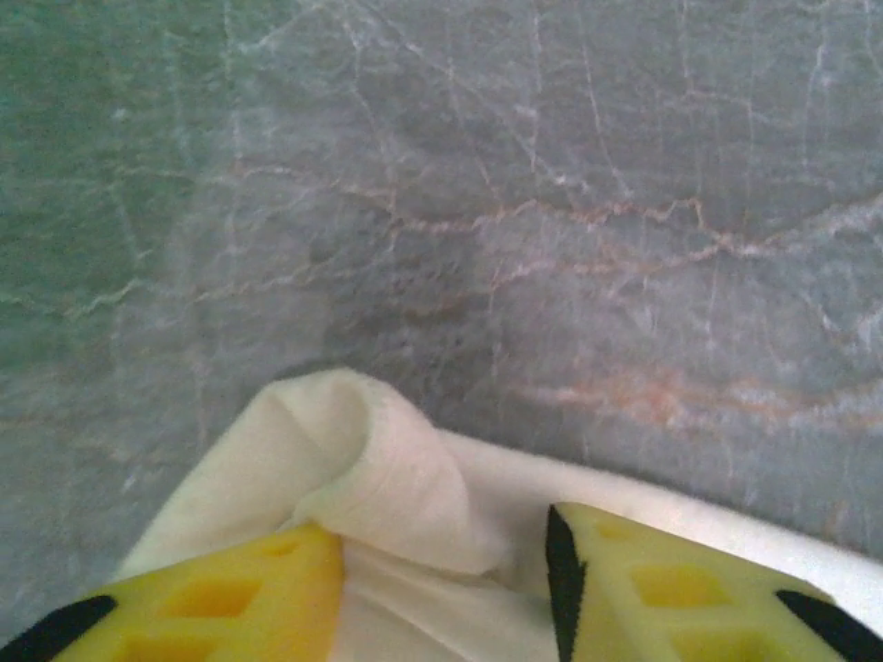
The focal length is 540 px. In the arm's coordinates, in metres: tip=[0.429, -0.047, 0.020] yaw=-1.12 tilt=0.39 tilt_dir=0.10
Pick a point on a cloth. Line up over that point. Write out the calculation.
Cloth: pixel (436, 510)
Going straight down, the gripper lands at: (441, 533)
Offset right in the image ≈ -0.001 m
Offset up in the image ≈ 0.006 m
Image right, in the arm's axes = (cos(yaw), sin(yaw)) = (cos(-1.12), sin(-1.12)) = (0.436, -0.900)
Image up, in the arm's axes = (-sin(yaw), cos(yaw)) = (0.900, 0.436)
Move = offset right × image right + offset up × image up = -0.001 × (0.436, -0.900) + 0.006 × (0.900, 0.436) = (0.005, 0.004) m
New position = tip + move = (0.429, -0.047) + (0.005, 0.004) = (0.434, -0.043) m
Length of the move = √(0.005² + 0.004²) = 0.006 m
Lined up already (within 0.02 m)? 0.006 < 0.02, so yes
